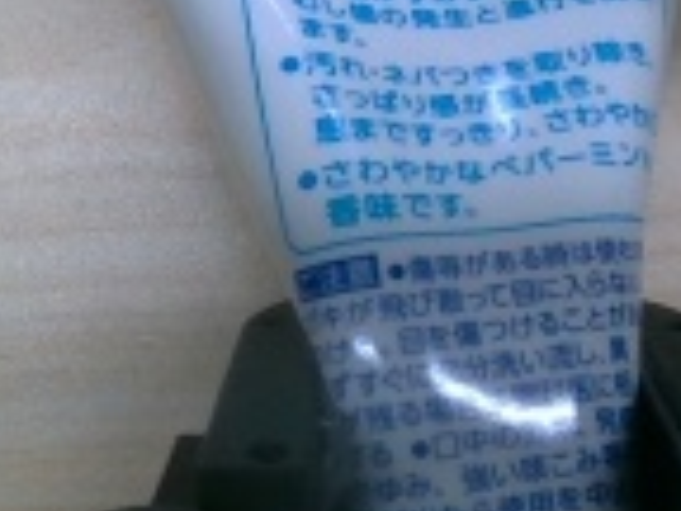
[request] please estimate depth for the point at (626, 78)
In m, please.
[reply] ~0.087 meters
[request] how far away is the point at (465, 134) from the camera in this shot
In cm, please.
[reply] ~8.5 centimeters
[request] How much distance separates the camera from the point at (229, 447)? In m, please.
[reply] ~0.078 meters
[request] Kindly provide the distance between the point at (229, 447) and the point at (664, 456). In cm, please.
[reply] ~3.5 centimeters
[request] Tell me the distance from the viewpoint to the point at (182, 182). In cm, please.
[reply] ~12.0 centimeters
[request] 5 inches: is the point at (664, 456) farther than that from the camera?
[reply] no
